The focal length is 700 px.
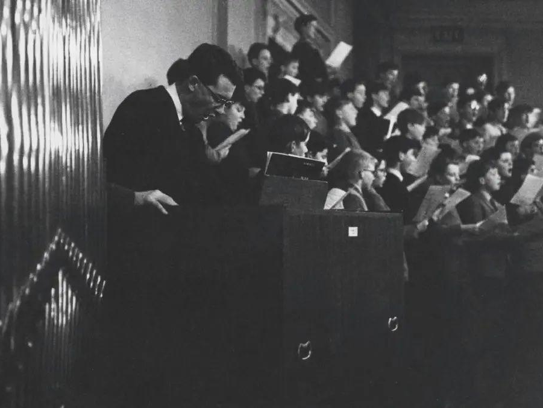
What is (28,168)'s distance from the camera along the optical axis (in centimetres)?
174

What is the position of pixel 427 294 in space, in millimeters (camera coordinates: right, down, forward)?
(1040, 601, 4631)

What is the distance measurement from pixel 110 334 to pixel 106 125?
1391 mm

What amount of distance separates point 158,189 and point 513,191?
12.3 ft

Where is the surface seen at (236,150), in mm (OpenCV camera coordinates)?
(-185, -282, 3682)

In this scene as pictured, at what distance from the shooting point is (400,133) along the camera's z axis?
5.64 metres

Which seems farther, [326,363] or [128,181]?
[128,181]

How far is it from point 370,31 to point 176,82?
27.7 ft

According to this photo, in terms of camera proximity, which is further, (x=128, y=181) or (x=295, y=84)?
(x=295, y=84)

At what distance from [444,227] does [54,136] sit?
321 centimetres

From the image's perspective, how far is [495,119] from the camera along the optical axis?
702 cm

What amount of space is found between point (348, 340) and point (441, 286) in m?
2.44

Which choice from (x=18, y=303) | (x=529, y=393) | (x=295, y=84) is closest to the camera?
(x=18, y=303)

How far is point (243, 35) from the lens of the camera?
5098mm

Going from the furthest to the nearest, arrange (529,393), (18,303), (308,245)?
(529,393)
(308,245)
(18,303)

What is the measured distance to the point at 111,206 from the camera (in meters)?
2.30

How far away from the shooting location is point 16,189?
1680mm

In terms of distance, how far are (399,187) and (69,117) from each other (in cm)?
298

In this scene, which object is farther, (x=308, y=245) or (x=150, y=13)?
(x=150, y=13)

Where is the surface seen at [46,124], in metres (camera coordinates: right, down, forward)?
(-0.60, -0.21, 1.84)

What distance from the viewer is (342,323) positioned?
7.44 feet

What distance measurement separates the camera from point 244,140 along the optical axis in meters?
3.84

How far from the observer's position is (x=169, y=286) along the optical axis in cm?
211
